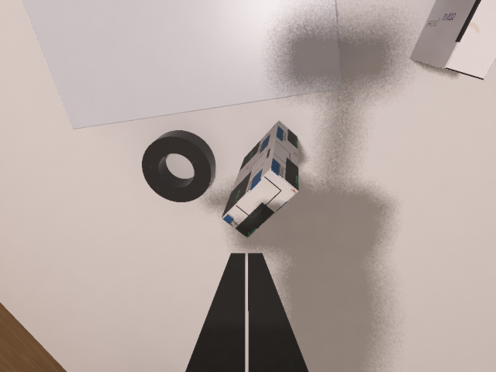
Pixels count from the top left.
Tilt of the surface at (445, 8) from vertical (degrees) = 0
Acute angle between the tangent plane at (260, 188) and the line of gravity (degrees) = 90
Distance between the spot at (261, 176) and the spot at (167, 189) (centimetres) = 13.6
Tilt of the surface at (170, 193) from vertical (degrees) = 90
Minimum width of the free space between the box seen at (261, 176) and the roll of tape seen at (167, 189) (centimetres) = 2.7
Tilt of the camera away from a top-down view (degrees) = 26
